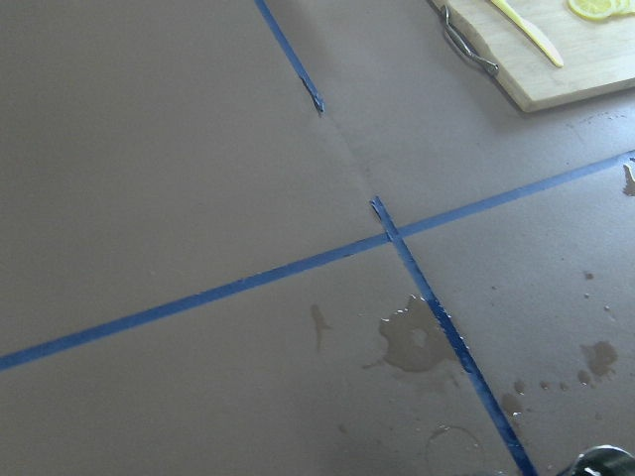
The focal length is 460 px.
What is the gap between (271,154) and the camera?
0.41 m

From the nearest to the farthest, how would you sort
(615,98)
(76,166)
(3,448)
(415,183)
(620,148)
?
(3,448), (76,166), (415,183), (620,148), (615,98)

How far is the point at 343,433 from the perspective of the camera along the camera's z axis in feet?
0.98

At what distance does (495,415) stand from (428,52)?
394 mm

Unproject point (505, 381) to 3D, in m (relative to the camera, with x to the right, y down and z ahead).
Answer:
(0.136, 0.102, 0.336)

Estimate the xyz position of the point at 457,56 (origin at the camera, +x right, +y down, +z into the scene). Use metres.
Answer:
(0.161, -0.212, 0.530)

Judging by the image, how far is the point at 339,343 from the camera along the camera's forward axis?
1.078ft

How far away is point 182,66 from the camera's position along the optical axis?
0.45m

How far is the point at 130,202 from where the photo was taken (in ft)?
1.18

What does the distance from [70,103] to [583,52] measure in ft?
1.86

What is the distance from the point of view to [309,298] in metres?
0.34

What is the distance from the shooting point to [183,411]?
0.945ft

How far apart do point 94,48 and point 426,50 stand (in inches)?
13.77

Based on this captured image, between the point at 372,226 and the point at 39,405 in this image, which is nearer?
the point at 39,405

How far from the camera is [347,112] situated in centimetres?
45.4

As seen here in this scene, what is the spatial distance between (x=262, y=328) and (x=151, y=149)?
0.603 feet

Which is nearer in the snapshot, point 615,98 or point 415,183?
point 415,183

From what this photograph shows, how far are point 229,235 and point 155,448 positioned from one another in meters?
0.16

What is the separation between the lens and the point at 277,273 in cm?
34.9

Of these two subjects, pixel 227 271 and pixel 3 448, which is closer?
pixel 3 448

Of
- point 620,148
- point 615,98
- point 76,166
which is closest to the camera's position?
point 76,166

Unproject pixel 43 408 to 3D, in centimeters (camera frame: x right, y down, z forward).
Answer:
(-16.5, 10.0, 27.5)

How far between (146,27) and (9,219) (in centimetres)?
24.7
